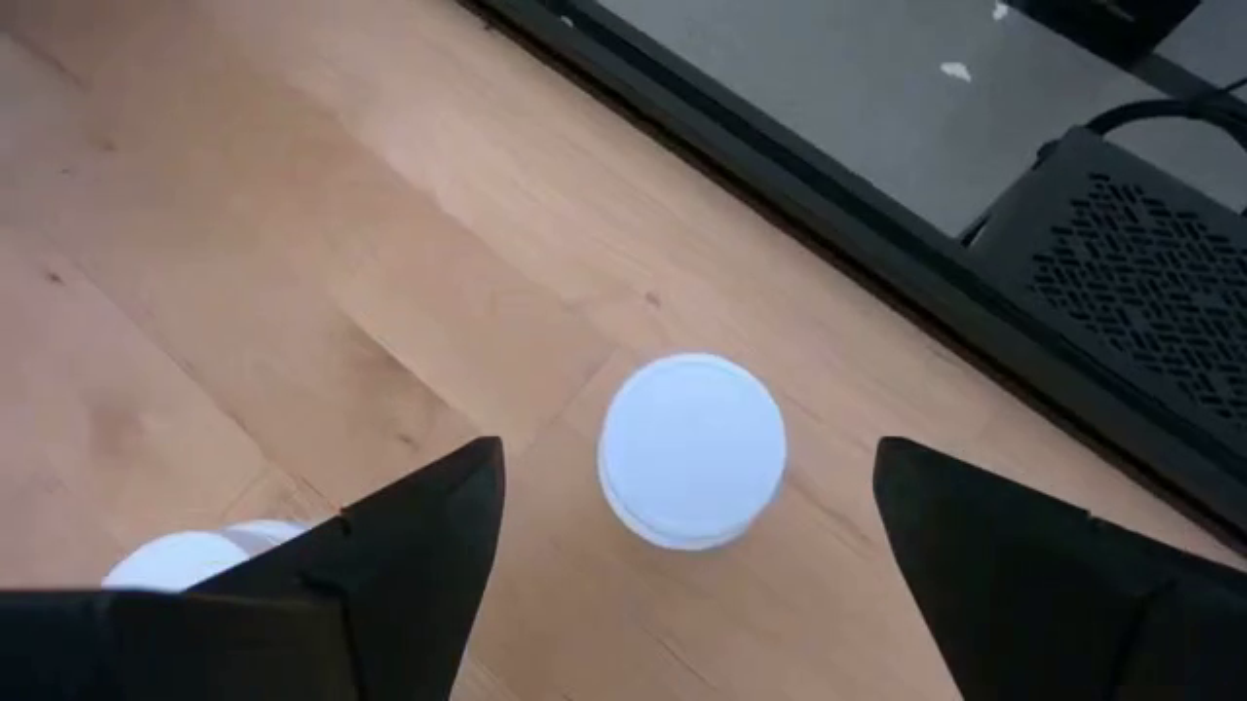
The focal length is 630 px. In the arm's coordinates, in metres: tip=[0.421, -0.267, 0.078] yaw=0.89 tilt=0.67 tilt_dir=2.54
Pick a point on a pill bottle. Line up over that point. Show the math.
Pill bottle: at (694, 448)
Where the gripper would land: (685, 468)
Error right in the image ~ 0.002 m
Error up in the image ~ 0.004 m
Image right, in the arm's axes = (cos(yaw), sin(yaw)) = (cos(0.89), sin(0.89)) = (0.629, 0.777)
Image up, in the arm's axes = (-sin(yaw), cos(yaw)) = (-0.777, 0.629)
Move = error right * image right + error up * image up = 0.002 * (0.629, 0.777) + 0.004 * (-0.777, 0.629) = (-0.002, 0.004) m
New position = tip + move = (0.421, -0.267) + (-0.002, 0.004) = (0.419, -0.263) m
Length of the move = sqrt((-0.002)**2 + 0.004**2) = 0.004 m
Lined up before moving (within 0.02 m)? 0.004 < 0.02, so yes
